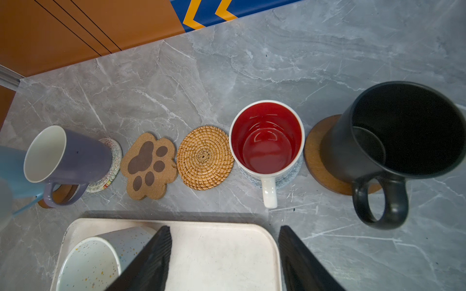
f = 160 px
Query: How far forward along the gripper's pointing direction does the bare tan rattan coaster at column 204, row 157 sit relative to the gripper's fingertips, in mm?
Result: 182mm ahead.
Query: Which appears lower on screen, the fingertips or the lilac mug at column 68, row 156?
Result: In the camera image, the fingertips appear lower than the lilac mug at column 68, row 156.
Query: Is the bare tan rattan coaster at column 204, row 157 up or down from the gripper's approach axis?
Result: It's down in the gripper's frame.
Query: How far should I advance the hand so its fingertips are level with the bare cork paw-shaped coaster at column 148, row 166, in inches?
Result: 7.6in from the fingertips.
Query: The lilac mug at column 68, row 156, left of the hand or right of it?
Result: Hmm, left.
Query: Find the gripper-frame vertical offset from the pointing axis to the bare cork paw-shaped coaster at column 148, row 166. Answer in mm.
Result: Go 91mm down.
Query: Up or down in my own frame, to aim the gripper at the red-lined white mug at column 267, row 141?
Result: Go down.
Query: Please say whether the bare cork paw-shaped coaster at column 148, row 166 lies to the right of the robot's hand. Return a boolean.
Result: False
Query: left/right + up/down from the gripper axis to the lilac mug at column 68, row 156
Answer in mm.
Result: Move 245mm left and 47mm down.
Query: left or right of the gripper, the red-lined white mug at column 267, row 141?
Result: That's right.
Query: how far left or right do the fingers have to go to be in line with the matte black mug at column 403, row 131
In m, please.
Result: Something like 0.196m right.
